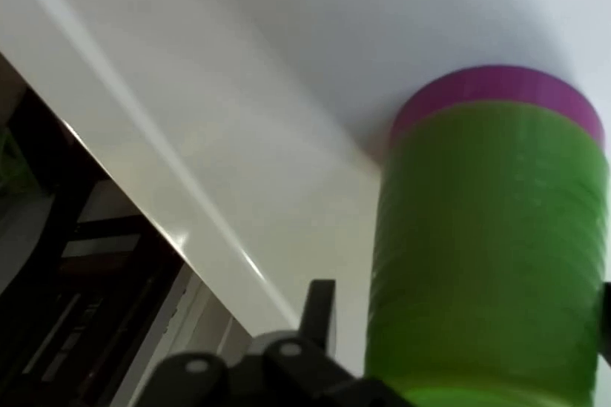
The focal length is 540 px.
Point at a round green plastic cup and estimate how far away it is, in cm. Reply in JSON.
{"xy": [486, 298], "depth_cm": 12.8}
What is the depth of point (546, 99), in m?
0.158
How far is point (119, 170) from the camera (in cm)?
23.9
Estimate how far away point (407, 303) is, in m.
0.138
